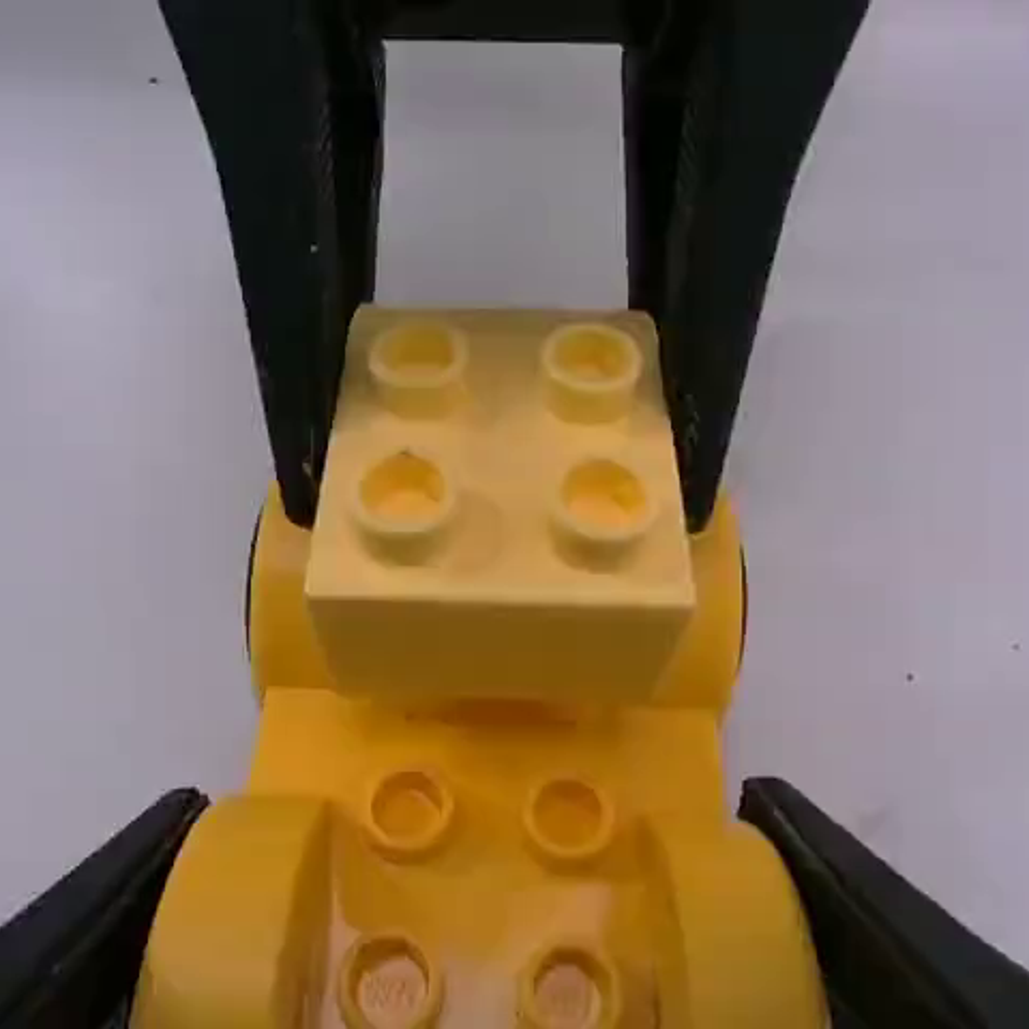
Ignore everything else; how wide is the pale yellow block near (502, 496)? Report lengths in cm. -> 3 cm
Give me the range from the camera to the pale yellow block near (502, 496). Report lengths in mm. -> 74 mm
